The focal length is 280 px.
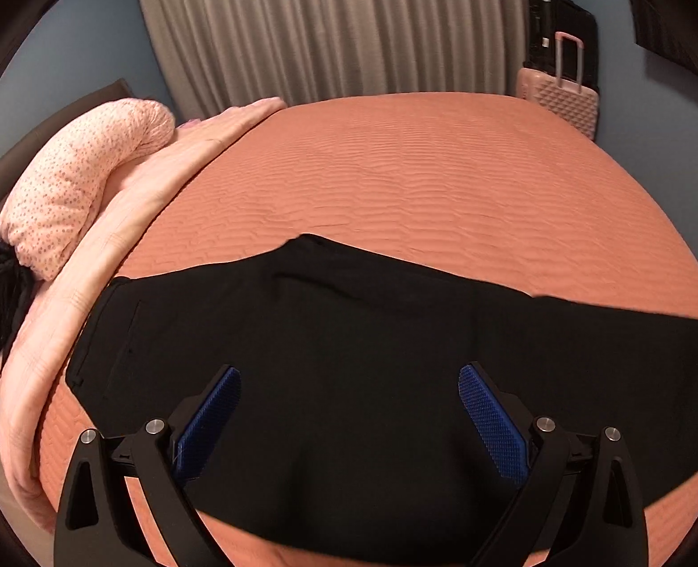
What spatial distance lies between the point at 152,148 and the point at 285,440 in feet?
3.567

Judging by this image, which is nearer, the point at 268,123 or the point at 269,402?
the point at 269,402

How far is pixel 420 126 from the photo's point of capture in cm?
57.6

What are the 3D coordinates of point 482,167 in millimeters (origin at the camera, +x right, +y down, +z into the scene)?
(216, -190, 383)

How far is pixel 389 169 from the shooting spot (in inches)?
16.40

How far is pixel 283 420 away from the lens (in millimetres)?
181

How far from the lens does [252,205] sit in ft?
1.363

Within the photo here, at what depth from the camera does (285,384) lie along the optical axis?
0.199 metres

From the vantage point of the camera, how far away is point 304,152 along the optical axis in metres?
0.544

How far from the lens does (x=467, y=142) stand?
1.538 ft

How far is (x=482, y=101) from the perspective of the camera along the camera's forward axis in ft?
2.683

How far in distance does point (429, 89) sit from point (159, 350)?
180.0cm

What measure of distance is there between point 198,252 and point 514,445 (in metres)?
0.409

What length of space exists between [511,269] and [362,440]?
0.717ft

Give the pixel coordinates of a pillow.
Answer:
(81, 178)

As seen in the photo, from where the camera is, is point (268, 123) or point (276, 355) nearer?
point (276, 355)

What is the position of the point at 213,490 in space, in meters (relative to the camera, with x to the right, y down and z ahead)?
(-0.104, 0.156, 0.145)
